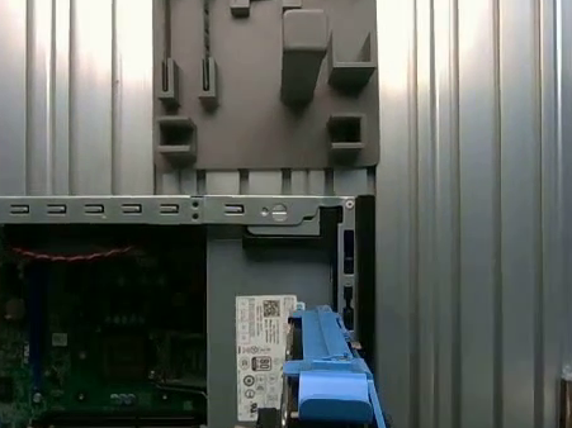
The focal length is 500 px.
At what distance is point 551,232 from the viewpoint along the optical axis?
18.50 inches

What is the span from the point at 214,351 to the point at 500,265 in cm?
29.8

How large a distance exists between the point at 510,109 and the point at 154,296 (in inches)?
14.73

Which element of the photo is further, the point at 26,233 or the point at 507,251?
the point at 507,251

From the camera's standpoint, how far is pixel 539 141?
18.71 inches

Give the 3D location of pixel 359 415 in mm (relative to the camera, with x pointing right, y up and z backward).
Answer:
(17, -47, -113)

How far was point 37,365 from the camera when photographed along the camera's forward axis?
1.433ft

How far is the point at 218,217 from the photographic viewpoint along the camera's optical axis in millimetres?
294

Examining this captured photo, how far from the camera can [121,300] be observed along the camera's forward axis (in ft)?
1.452

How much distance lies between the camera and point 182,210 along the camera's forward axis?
29.4cm

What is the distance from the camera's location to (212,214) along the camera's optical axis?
294 mm

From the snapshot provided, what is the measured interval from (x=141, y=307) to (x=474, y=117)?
0.355 m

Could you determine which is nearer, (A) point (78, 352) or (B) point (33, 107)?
(A) point (78, 352)

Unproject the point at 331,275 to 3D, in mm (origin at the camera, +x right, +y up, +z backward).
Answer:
(28, -38, -305)

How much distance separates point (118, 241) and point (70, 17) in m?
0.281

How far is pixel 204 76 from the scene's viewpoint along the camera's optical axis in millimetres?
443

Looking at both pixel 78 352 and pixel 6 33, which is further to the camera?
pixel 6 33

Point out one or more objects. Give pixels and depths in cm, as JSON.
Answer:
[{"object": "grey fixture plate", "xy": [264, 48], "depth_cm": 46.9}]
